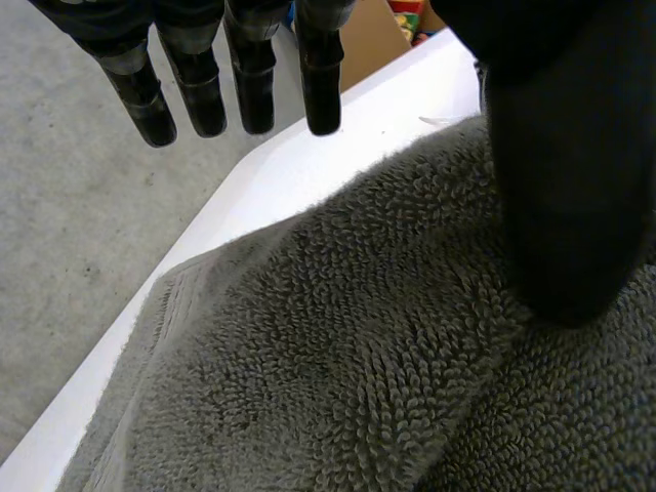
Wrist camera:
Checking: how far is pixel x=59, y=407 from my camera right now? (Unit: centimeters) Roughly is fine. around 49 cm
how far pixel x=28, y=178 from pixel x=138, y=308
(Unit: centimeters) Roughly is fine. around 24 cm
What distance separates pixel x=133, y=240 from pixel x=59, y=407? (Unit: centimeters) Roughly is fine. around 28 cm
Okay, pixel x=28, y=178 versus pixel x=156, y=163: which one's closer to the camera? pixel x=28, y=178
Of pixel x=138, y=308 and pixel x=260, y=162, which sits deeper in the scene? pixel x=260, y=162
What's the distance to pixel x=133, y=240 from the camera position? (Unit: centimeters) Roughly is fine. around 67 cm
